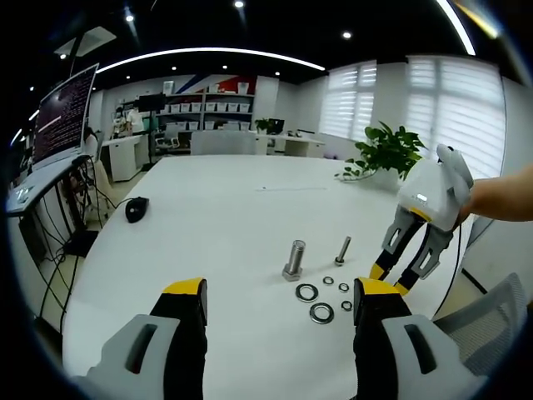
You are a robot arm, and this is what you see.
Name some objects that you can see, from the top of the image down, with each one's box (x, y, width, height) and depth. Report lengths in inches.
white window blind: [320, 61, 56, 79], 129.5 in
white storage bin: [237, 82, 12, 12], 180.6 in
white storage bin: [217, 102, 10, 10], 177.4 in
white storage bin: [205, 102, 12, 10], 173.2 in
white storage bin: [191, 102, 11, 10], 167.8 in
green potted plant: [336, 121, 90, 59], 29.3 in
black computer mouse: [125, 197, 24, 26], 13.1 in

